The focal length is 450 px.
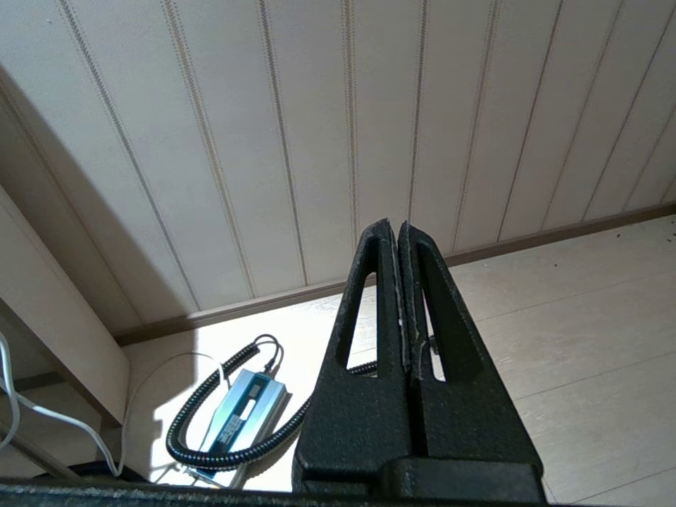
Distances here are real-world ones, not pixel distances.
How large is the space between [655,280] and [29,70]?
1162 mm

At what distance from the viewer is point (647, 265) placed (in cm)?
95.4

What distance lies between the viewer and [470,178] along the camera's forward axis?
0.873m

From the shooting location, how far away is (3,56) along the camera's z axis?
572 mm

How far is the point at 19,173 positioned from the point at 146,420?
18.65 inches

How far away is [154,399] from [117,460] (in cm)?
11.6

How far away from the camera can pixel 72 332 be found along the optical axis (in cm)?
75.7

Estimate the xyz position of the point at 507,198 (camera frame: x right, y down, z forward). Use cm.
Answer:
(35.6, -11.5, 93.4)

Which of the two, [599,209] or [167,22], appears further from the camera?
[599,209]

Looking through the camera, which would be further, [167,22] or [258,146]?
[258,146]

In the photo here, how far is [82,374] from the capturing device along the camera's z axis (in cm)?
75.0

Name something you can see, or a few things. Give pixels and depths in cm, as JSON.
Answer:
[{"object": "floor", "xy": [605, 339], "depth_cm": 84.9}, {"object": "silvery adapter", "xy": [243, 408], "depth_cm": 79.9}]

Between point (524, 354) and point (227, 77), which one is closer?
point (227, 77)

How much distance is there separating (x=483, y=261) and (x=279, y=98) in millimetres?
583

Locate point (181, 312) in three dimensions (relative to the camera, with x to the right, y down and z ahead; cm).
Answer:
(-33.0, 12.4, 95.9)

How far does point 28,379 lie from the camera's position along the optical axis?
896 mm

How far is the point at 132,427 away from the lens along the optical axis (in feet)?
2.748

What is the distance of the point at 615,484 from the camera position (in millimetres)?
680
